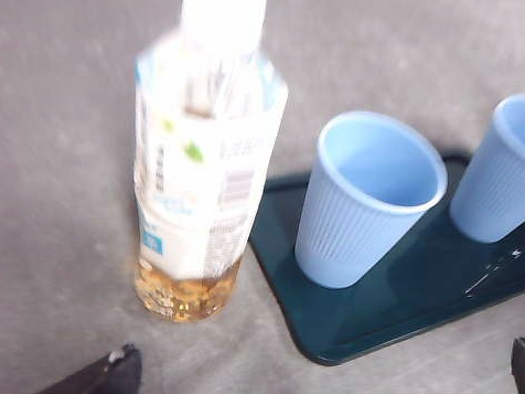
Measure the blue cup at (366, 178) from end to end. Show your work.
Real span ~ 11.6 cm
Edges: (295, 248), (415, 130)
Span in the image = sqrt((415 - 295)**2 + (248 - 130)**2) = 168 px
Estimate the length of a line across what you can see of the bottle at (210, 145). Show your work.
Real span ~ 6.0 cm
Edges: (137, 143), (271, 147)
Span in the image = sqrt((271 - 137)**2 + (147 - 143)**2) = 134 px
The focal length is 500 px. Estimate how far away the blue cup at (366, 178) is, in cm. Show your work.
Depth = focal length * real span / span in the image = 500 * 11.6 / 168 = 34.5 cm
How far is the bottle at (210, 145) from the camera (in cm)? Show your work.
Depth = focal length * real span / span in the image = 500 * 6.0 / 134 = 22.4 cm
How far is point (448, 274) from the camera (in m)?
0.410
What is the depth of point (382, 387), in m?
0.336
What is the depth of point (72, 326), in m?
0.300
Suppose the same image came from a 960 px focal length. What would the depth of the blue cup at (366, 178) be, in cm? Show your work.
Depth = focal length * real span / span in the image = 960 * 11.6 / 168 = 66.3 cm
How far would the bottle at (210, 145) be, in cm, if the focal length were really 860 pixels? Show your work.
Depth = focal length * real span / span in the image = 860 * 6.0 / 134 = 38.5 cm
